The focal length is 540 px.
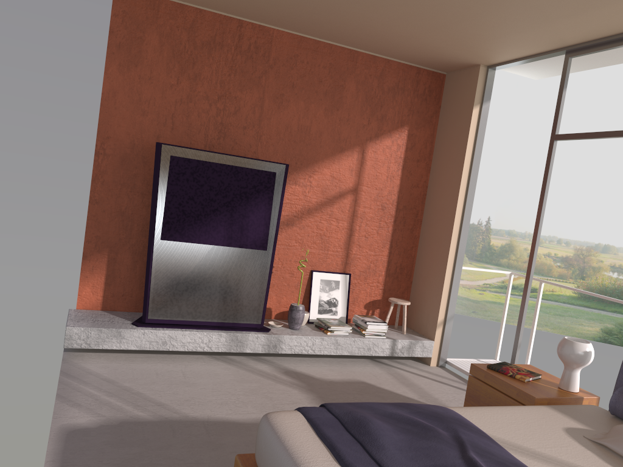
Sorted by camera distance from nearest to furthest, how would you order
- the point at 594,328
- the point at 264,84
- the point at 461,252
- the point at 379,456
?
the point at 379,456
the point at 264,84
the point at 461,252
the point at 594,328

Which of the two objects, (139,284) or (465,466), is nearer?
(465,466)

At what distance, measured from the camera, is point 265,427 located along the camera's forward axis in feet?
8.00

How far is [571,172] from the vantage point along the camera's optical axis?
812 inches

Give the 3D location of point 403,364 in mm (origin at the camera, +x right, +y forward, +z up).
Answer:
(958, 5610, -1363)

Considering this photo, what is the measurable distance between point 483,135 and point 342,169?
1.48m

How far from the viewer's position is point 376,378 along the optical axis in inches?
198

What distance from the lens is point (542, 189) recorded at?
471 cm

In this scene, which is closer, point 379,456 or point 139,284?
point 379,456

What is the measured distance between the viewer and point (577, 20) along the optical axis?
3992 mm

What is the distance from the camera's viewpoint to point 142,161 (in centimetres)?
493

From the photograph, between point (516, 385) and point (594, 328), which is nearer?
point (516, 385)

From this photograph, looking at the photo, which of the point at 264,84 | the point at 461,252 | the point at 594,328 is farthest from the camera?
the point at 594,328

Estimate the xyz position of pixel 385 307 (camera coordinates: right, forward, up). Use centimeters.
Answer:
(83, 608, -84)

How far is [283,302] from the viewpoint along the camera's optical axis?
5611mm

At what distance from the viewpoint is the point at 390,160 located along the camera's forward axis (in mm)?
5875

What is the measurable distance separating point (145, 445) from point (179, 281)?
176 cm

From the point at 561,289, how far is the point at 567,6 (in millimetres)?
19170

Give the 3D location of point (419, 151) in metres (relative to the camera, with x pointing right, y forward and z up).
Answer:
(1.20, 5.99, 0.91)

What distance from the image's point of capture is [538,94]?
20.9 m

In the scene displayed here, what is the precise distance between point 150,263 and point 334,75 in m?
2.63

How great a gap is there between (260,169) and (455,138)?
2177 millimetres

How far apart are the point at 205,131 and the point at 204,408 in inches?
101
